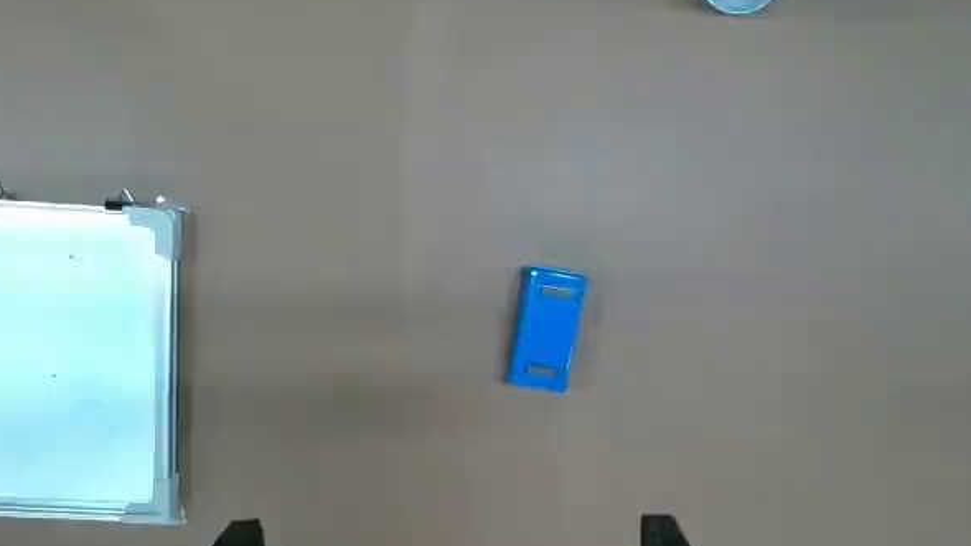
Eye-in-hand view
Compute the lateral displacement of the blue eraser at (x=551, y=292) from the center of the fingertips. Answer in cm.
right 5.8cm
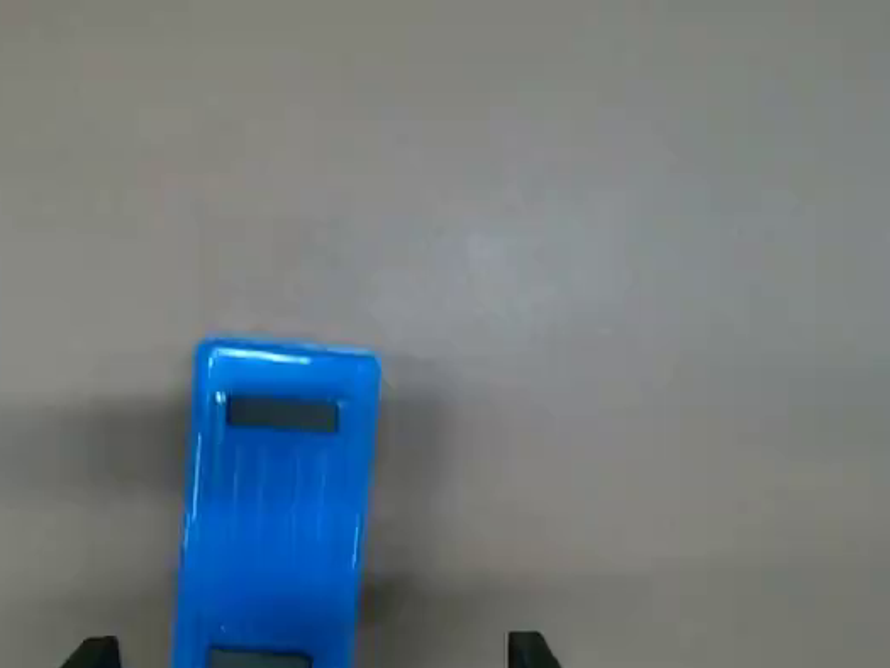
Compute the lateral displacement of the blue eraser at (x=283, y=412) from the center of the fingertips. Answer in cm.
left 1.1cm
